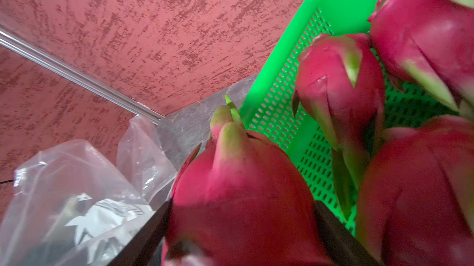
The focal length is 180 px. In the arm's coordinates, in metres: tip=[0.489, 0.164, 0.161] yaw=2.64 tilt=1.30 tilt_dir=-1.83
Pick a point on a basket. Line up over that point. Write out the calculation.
Basket: pixel (335, 9)
Where the gripper would land: (245, 213)
Gap right in the picture ~ 0.103 m
Gap up in the picture ~ 0.237 m
Picture right, in the arm's axes = (cos(yaw), sin(yaw)) = (cos(2.64), sin(2.64)) = (-0.877, 0.481)
Picture up, in the arm's axes = (-sin(yaw), cos(yaw)) = (-0.481, -0.877)
Move = gap right * picture right + gap up * picture up = 0.103 * (-0.877, 0.481) + 0.237 * (-0.481, -0.877) = (-0.204, -0.158) m
Target = tip + move = (0.489, 0.164) + (-0.204, -0.158) = (0.285, 0.006) m
Length of the move = sqrt((-0.204)**2 + (-0.158)**2) = 0.258 m
Lined up before moving (within 0.02 m)? 0.258 >= 0.02, so no
